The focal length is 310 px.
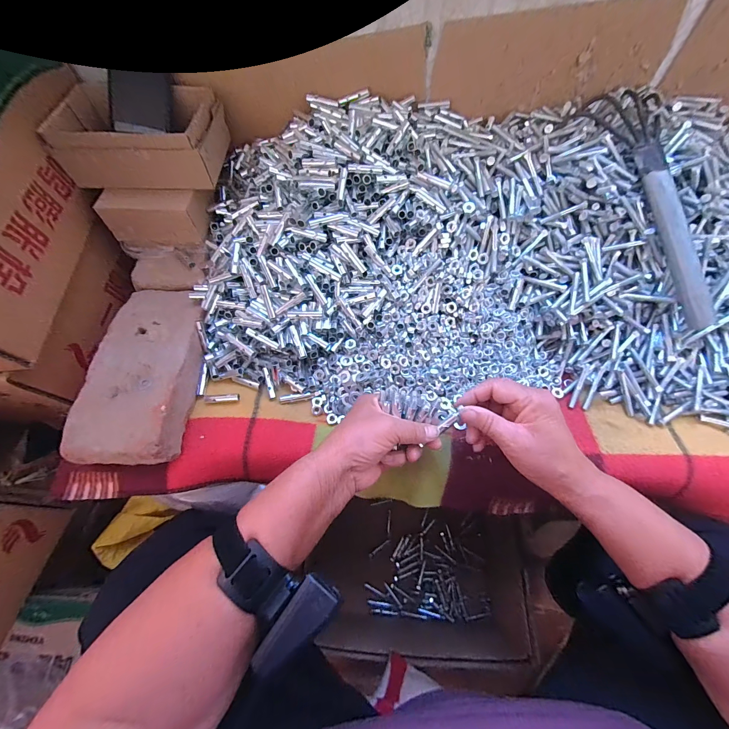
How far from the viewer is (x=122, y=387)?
366mm

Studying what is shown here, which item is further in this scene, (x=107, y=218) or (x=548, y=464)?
(x=107, y=218)

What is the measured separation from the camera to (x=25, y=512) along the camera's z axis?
40.3cm

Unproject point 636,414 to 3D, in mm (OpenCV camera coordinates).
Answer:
(328, 60, 376)

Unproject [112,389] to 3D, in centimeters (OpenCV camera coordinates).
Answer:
(-29.3, 2.9, 36.3)

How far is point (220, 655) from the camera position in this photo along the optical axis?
218mm

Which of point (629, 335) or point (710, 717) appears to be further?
point (629, 335)

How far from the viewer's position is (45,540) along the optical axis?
43.6 cm

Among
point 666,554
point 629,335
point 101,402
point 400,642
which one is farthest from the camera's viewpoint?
point 400,642

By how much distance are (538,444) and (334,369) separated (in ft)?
0.79

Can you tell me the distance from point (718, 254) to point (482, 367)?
31.9 cm

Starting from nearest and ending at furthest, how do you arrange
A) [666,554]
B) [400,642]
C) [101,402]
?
[666,554]
[101,402]
[400,642]

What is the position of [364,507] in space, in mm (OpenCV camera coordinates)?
(-1, 337, 736)

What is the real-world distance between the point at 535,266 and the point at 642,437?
0.772 feet

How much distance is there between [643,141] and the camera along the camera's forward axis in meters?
0.37

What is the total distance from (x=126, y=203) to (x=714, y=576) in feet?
2.31

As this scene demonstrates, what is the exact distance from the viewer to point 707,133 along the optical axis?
39.1 centimetres

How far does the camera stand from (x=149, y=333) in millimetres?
407

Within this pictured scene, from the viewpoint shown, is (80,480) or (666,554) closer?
(666,554)

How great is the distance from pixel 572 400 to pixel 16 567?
74.0 centimetres

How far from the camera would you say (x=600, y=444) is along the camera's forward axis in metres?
0.36

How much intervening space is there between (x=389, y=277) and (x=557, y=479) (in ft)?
0.94

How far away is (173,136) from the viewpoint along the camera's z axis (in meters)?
0.37
